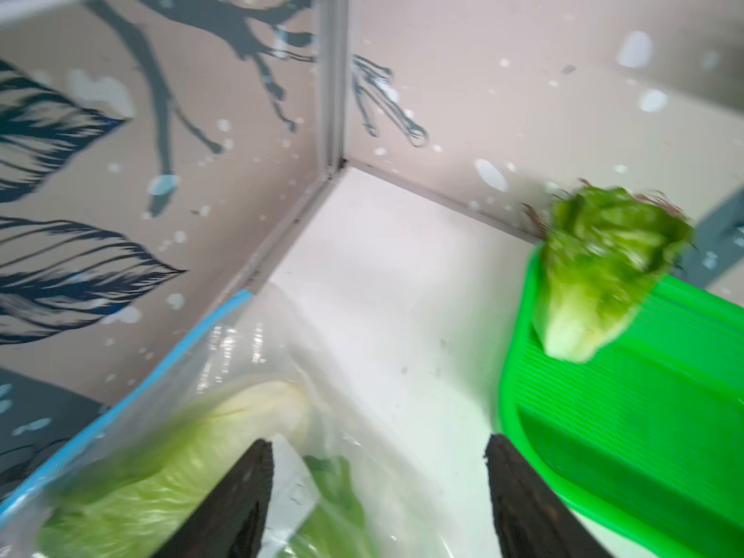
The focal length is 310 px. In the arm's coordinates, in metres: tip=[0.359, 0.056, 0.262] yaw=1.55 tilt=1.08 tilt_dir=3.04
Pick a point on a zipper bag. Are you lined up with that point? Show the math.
Zipper bag: at (123, 421)
Where the gripper would land if lowered vertically: (342, 483)
Error right in the image ~ -0.173 m
Error up in the image ~ 0.038 m
Image right, in the arm's axes = (cos(yaw), sin(yaw)) = (cos(1.55), sin(1.55)) = (0.021, 1.000)
Image up, in the arm's axes = (-sin(yaw), cos(yaw)) = (-1.000, 0.021)
Move = error right * image right + error up * image up = -0.173 * (0.021, 1.000) + 0.038 * (-1.000, 0.021) = (-0.042, -0.172) m
Goal = tip + move = (0.359, 0.056) + (-0.042, -0.172) = (0.317, -0.116) m
Distance to move = sqrt((-0.042)**2 + (-0.172)**2) = 0.177 m
Lined up (within 0.02 m)? 0.177 >= 0.02, so no
